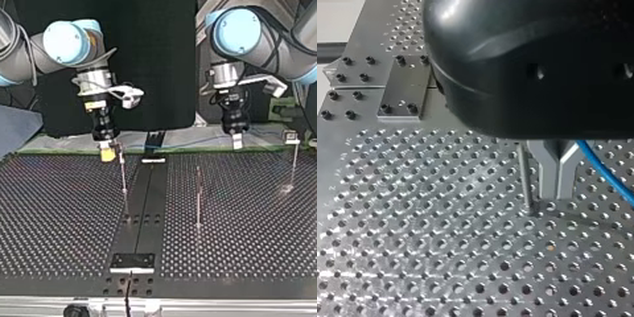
Prompt: Who is nearer to the camera, the point at (542, 258) or the point at (414, 172)? Tell me briefly.
Response: The point at (542, 258), I think.

Prompt: Where along the depth axis is the bench at (406, 264), counting from the camera? Tell me briefly.
Response: Maybe 37 centimetres.

Prompt: please estimate depth for the point at (317, 285)
Answer in a sentence.
Response: The depth is 37 centimetres.

